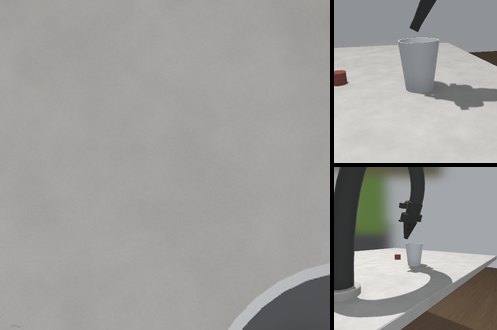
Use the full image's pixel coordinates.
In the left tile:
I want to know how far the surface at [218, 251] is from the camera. Depth: 10.8 inches.
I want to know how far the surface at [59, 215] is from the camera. Depth: 11.1 inches.
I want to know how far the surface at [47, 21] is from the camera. Depth: 12.3 inches.
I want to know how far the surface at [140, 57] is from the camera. Depth: 12.0 inches.
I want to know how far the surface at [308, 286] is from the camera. Depth: 6.7 inches.
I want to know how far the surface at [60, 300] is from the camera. Depth: 10.7 inches.
